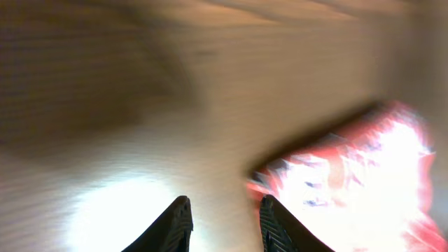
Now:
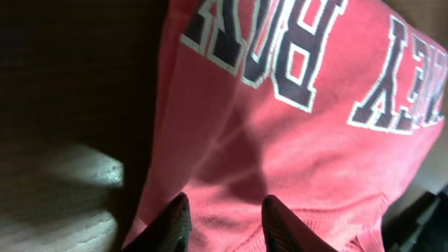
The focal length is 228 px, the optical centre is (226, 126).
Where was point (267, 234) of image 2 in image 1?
on the gripper
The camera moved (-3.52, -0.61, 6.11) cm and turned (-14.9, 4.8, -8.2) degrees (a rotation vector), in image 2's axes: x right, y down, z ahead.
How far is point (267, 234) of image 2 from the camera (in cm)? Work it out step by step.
Same point in image 1: it moves with the camera, so can't triangulate
Depth ≈ 8.6 cm
